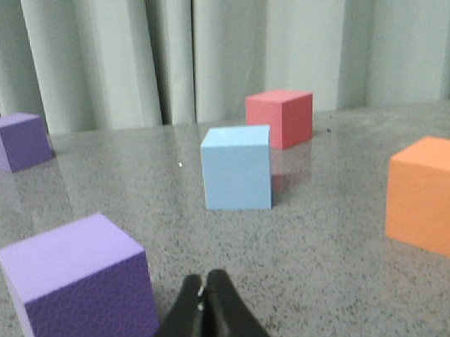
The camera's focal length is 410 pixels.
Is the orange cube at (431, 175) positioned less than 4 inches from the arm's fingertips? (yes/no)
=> No
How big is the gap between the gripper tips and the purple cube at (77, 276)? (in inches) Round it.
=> 4 inches
